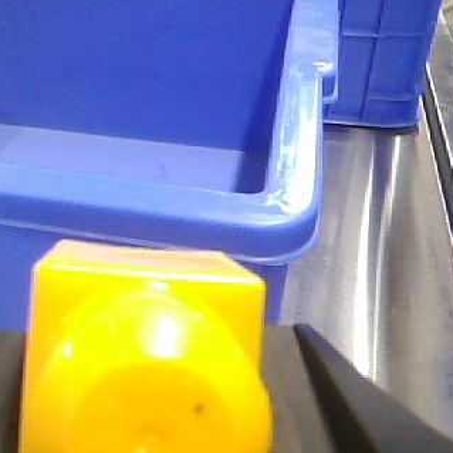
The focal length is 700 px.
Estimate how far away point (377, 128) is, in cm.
61.9
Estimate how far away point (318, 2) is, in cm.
37.7
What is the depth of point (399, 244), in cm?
47.9
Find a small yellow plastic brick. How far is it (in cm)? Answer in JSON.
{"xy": [145, 416], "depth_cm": 7.6}
